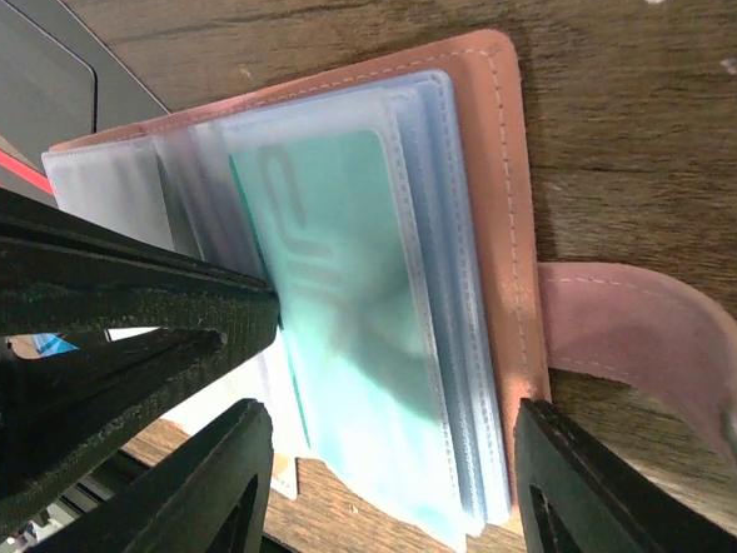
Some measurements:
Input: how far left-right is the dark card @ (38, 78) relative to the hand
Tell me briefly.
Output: Roughly 4.6 inches left for the dark card @ (38, 78).
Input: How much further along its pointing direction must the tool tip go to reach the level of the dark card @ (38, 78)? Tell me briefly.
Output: 3.7 inches forward.
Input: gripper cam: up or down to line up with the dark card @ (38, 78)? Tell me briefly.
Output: Up from the camera's view.
